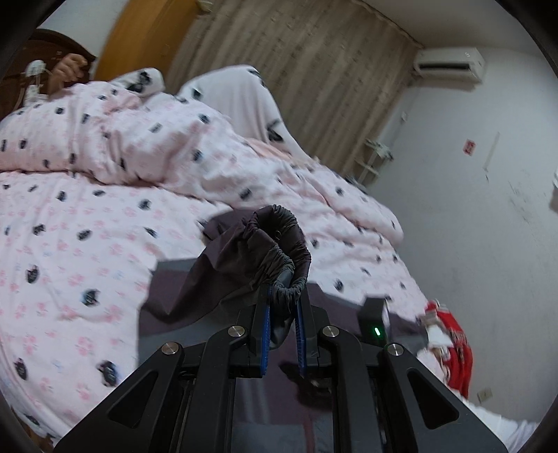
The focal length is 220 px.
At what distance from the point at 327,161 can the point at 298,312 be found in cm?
228.5

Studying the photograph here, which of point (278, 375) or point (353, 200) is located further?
point (353, 200)

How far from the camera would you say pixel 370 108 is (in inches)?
72.92

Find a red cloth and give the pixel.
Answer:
(453, 348)

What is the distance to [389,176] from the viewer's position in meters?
1.931

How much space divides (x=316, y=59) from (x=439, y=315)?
223.0cm

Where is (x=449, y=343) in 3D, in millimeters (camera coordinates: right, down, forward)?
(445, 284, 378)

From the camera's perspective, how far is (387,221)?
795mm

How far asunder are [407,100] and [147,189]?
2639 millimetres

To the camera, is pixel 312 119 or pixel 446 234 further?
pixel 312 119

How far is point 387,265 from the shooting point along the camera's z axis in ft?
2.286

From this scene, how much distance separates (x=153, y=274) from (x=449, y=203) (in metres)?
1.774

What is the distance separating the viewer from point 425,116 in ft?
4.962

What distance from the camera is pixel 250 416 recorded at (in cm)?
17.2

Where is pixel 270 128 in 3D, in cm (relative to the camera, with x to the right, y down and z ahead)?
(-4.2, -47.2, 85.6)

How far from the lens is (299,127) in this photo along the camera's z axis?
1.948 m

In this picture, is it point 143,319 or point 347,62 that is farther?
point 347,62

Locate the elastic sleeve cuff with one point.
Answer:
(279, 240)

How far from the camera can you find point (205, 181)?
0.481m
